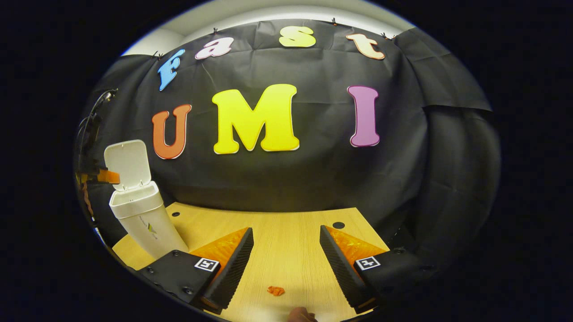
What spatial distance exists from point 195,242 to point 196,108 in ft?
2.17

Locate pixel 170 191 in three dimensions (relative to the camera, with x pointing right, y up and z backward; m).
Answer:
(-0.696, -0.178, -0.626)

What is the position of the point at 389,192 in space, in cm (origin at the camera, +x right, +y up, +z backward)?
(52.2, -16.1, -58.9)

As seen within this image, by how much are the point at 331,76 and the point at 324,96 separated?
0.425 feet

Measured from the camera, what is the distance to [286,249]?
42.1cm

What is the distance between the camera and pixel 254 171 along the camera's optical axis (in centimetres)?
58.3

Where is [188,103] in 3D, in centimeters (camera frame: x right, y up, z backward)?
(-47.9, 33.8, -51.1)

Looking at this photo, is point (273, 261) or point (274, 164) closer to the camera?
point (273, 261)

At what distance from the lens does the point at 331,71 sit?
18.92 inches

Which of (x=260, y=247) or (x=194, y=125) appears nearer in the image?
(x=260, y=247)

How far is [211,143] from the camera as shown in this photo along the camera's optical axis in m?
0.55

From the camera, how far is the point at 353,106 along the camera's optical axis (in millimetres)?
500

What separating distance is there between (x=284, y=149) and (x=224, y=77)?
49.8 cm

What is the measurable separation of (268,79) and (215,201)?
0.70 m

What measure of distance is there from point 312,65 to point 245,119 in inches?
16.14

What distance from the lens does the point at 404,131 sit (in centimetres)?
50.2

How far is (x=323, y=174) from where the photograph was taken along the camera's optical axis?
58.8 centimetres

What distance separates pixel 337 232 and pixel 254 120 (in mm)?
522

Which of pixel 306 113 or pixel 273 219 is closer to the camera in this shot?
pixel 306 113

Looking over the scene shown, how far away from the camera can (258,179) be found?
598 millimetres

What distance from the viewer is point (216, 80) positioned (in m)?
0.51
